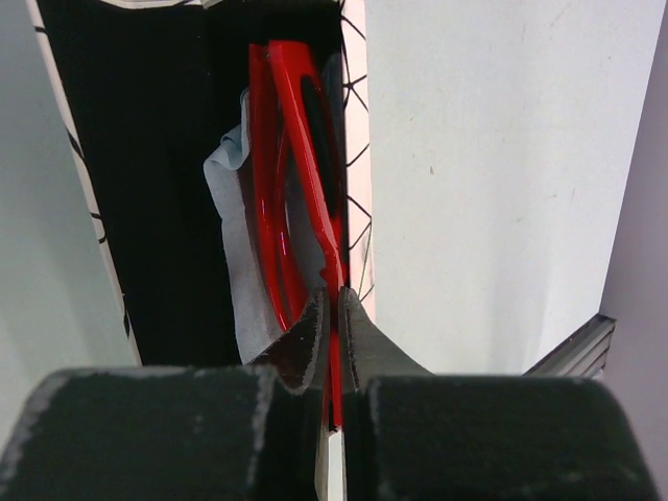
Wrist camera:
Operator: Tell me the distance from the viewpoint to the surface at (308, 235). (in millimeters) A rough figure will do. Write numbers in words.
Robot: one hundred forty-seven millimetres
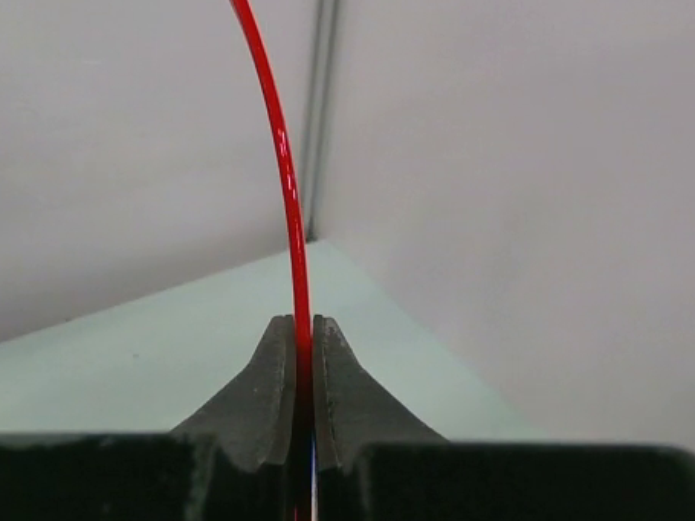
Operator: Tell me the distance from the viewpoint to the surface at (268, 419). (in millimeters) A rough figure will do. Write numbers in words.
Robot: eighty-three millimetres
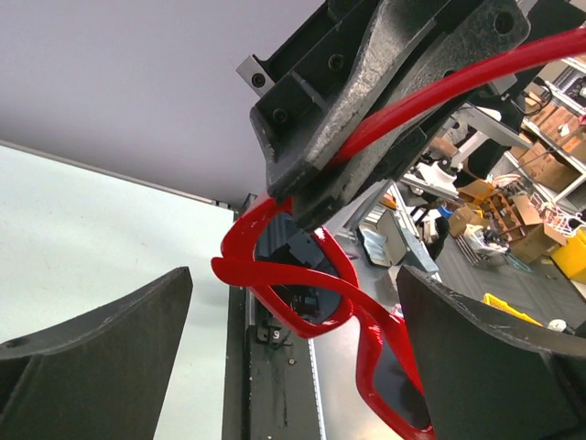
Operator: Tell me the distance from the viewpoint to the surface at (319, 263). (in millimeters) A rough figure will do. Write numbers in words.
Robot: six hundred millimetres
